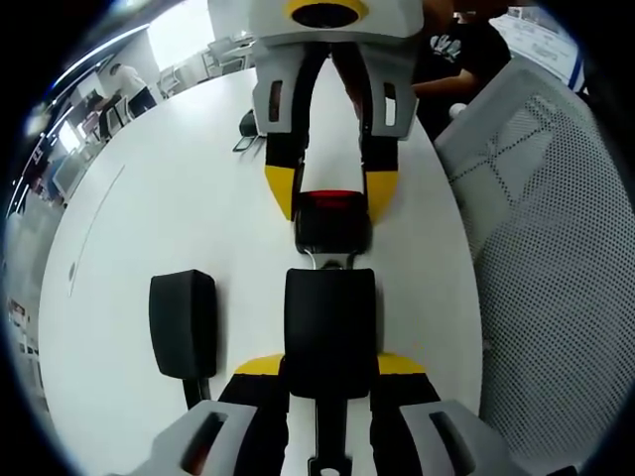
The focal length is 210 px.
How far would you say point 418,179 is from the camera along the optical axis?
17.7 cm

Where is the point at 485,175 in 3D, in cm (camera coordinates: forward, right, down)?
(16.3, 16.4, -8.1)

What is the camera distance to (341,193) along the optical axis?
0.469ft

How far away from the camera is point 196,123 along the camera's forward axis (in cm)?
24.6

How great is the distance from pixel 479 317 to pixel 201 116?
454mm

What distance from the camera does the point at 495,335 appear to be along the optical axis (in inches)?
4.93

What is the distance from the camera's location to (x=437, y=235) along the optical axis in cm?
15.2

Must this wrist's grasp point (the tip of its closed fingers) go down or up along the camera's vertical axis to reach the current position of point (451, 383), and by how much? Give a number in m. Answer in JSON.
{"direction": "down", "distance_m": 0.031}

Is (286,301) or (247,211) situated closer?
(286,301)

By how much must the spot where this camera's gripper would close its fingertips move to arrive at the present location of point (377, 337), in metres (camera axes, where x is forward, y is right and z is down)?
(0.008, 0.028, -0.005)

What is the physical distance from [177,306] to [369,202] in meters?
0.14

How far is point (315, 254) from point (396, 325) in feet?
0.23

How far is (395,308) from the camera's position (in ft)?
0.43

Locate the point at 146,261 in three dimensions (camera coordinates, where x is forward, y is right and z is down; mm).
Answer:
(147, -174, 8)

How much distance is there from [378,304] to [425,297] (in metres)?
0.03

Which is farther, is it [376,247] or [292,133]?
[376,247]

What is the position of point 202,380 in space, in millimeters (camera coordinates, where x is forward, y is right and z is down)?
(109, -87, 89)

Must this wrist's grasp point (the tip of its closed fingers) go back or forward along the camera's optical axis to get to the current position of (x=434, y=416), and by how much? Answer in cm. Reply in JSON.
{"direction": "back", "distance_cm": 6.9}

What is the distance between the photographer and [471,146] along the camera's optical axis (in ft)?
0.57

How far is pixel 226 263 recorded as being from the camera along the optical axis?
0.15m

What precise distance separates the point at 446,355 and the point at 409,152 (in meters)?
0.19

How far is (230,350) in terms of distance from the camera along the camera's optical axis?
12.0cm

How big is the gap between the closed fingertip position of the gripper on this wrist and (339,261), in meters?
0.06

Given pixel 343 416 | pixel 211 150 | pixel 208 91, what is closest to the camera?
pixel 343 416

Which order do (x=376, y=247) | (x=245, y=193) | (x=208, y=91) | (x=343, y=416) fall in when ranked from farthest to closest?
(x=208, y=91) → (x=245, y=193) → (x=376, y=247) → (x=343, y=416)

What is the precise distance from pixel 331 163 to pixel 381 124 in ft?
0.28

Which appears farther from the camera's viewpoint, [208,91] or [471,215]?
[208,91]
